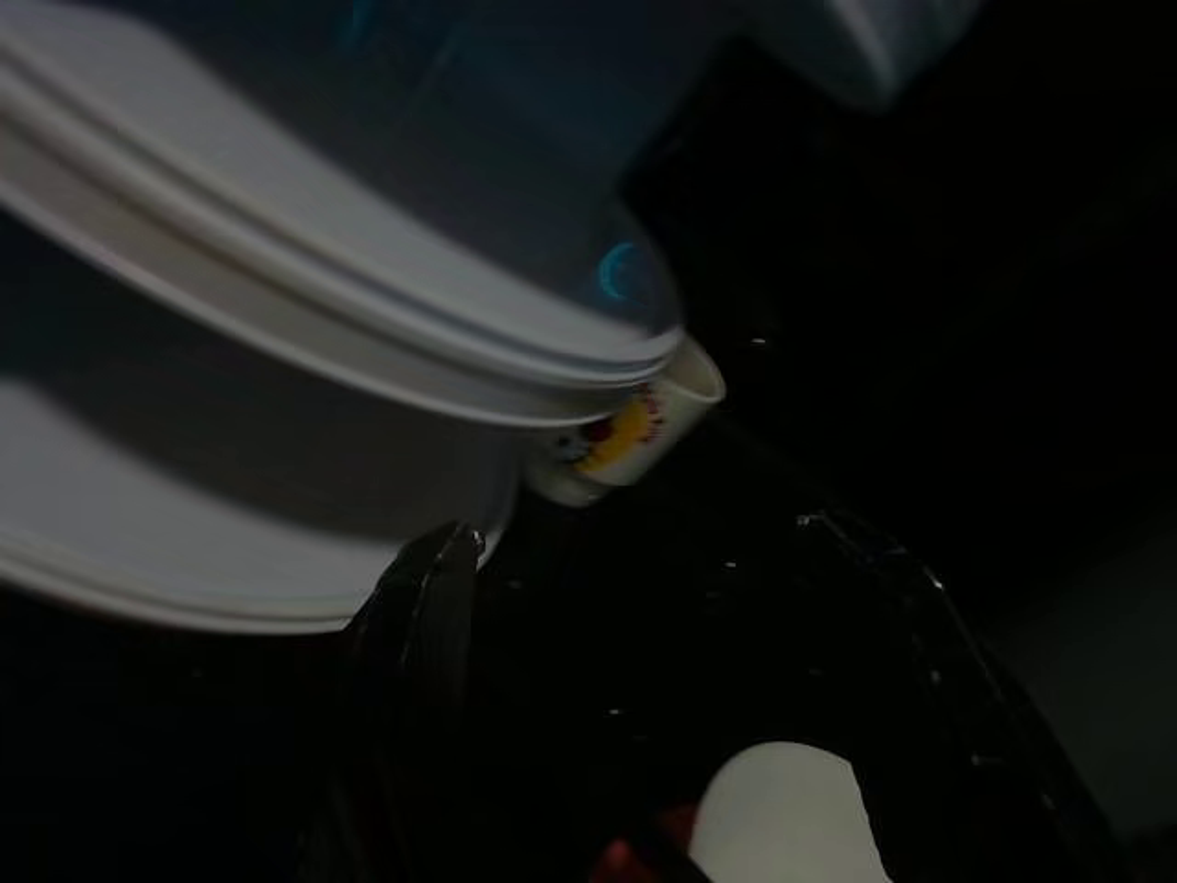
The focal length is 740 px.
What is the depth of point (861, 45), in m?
0.153
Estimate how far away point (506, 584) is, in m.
0.288
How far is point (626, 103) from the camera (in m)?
0.290
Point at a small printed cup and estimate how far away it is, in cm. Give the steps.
Pixel: (578, 464)
Edge pixels: (536, 492), (719, 372)
Apparent size = √((719 - 536)² + (492 - 372)²) = 219 px
Physical size ≈ 10.4 cm
Depth = focal length × physical size / apparent size = 740 × 10.4 / 219 = 35.1 cm
